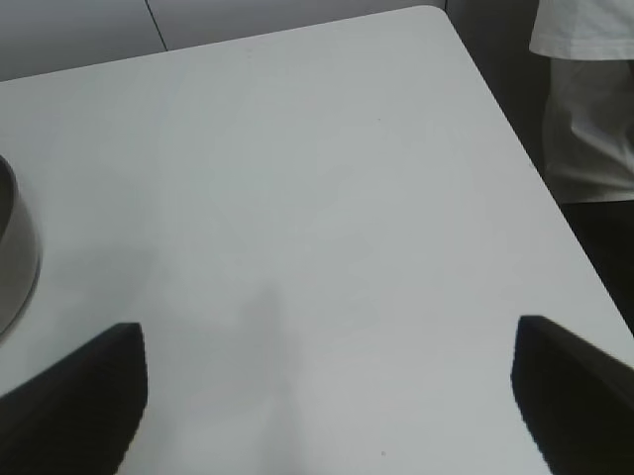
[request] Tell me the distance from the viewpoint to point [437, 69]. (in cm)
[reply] I'd estimate 57.5 centimeters.
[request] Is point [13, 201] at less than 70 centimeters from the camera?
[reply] Yes.
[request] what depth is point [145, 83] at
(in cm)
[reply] Somewhere near 60.0 centimeters.
